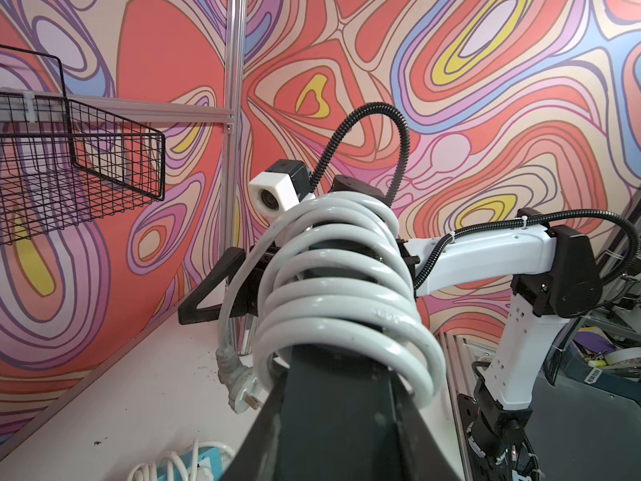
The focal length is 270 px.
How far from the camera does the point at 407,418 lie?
0.229 feet

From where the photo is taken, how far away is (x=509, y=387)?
434 mm

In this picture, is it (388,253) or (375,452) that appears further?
(388,253)

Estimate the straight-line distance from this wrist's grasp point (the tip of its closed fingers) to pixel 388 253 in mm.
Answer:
54

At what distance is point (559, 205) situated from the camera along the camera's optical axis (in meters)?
0.615

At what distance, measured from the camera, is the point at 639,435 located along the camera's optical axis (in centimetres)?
60.8

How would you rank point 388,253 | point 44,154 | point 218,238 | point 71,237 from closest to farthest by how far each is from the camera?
point 388,253 < point 44,154 < point 71,237 < point 218,238

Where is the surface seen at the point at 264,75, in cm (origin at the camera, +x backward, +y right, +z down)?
(-70.4, -14.3, -40.3)

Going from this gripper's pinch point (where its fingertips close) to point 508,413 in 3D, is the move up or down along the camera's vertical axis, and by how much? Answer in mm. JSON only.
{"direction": "down", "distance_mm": 232}

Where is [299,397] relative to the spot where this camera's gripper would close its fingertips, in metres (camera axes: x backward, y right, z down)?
(0.018, -0.011, -0.008)

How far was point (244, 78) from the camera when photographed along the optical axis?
2.368ft

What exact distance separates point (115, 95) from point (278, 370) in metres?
0.583

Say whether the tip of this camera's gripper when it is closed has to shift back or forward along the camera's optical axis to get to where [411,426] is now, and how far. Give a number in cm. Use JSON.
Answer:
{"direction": "back", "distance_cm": 2.9}

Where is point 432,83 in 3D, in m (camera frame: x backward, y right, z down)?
(-0.599, 0.258, -0.337)

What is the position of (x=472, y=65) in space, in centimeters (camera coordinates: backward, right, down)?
(-56.8, 33.4, -35.9)

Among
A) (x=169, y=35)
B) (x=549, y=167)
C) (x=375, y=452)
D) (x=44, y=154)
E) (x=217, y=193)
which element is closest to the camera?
(x=375, y=452)

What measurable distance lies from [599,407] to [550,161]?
0.613 meters

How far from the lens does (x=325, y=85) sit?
0.667m

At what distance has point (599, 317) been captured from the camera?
1078 mm

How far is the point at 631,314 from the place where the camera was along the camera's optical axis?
3.320 ft

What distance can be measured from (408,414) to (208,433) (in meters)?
0.532

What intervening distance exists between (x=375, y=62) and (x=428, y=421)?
758mm

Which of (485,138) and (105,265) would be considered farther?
(485,138)

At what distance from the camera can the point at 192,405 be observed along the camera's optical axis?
51.7 cm

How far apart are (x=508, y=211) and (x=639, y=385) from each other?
1.901ft

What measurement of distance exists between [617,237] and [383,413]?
864 mm

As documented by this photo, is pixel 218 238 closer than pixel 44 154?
No
